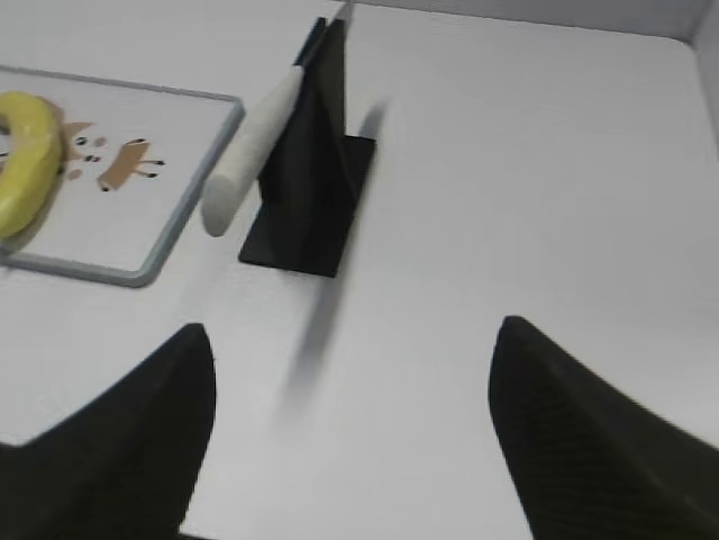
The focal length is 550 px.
> Is the spot at (x=538, y=71) nearer than 0.2 meters to the camera or not? Answer yes or no.
no
> Depth estimate for the spot at (x=118, y=467), please.
0.074 meters
> At what distance from the camera does the spot at (x=522, y=104) appear?
0.537 meters
> Report the depth value at the spot at (x=315, y=113).
0.384 meters
